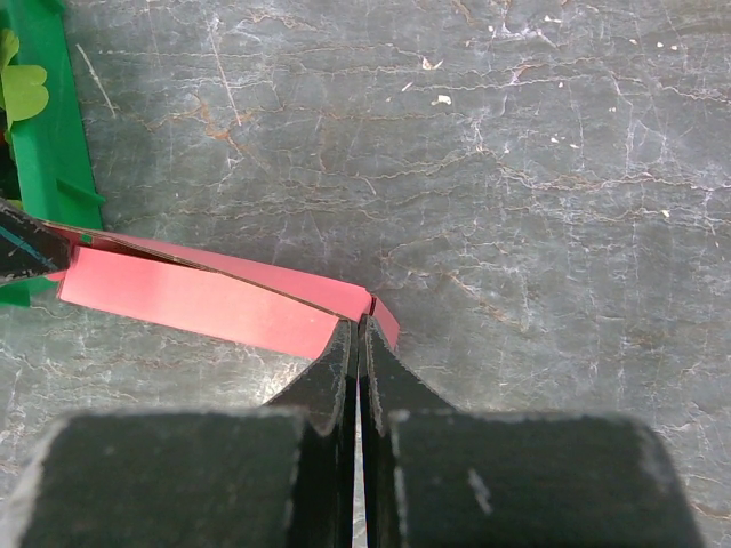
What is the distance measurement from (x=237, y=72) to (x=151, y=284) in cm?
17.3

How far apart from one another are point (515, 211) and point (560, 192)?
0.98 inches

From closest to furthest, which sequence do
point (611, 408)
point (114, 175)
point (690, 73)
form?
1. point (611, 408)
2. point (690, 73)
3. point (114, 175)

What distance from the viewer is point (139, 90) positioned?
0.949 ft

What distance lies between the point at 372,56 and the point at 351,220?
10.3cm

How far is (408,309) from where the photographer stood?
0.765ft

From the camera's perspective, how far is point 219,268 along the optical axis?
0.533 ft

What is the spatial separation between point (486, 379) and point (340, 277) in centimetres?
9.1

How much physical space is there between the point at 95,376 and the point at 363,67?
0.24m

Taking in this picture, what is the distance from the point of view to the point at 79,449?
1.27 inches

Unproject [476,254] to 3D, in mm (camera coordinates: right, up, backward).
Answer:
(59, 11, -233)

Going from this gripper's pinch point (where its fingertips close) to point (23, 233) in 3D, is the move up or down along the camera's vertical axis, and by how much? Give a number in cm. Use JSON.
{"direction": "up", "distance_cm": 3.2}

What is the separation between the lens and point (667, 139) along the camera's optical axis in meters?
0.23

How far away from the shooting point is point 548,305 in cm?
22.2

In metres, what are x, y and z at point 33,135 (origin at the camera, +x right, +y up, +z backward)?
(-0.163, 0.069, -0.218)

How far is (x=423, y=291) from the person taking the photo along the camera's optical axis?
9.21 inches

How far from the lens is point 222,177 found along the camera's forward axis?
26.6 cm

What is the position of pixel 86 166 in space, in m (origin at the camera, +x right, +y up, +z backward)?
(-0.172, 0.067, -0.274)

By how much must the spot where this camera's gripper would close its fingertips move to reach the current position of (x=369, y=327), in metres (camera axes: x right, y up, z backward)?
(0.004, 0.002, 0.015)

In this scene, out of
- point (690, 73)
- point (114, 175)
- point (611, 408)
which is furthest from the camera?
point (114, 175)

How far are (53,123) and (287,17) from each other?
0.15m

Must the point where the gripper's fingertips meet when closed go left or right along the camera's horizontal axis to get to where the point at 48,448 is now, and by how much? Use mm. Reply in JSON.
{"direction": "left", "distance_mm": 21}

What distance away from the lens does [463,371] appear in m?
0.22

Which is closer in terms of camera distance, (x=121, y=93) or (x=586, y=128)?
(x=586, y=128)

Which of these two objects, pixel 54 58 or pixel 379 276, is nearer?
pixel 379 276

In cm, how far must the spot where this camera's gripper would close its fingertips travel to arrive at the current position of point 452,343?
9.2
